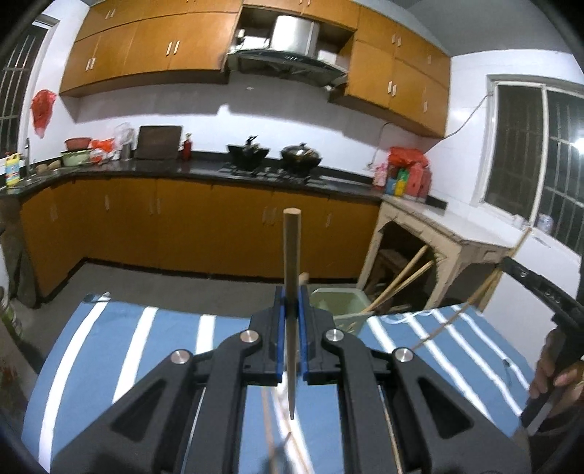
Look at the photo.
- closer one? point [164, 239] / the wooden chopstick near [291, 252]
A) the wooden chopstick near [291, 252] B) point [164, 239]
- A
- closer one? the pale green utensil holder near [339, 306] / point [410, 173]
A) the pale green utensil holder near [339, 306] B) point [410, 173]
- A
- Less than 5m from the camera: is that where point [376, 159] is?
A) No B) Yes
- B
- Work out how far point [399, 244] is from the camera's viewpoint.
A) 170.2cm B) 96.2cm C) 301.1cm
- A
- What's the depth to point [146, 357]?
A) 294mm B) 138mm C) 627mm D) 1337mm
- A
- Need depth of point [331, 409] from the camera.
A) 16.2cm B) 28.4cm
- B
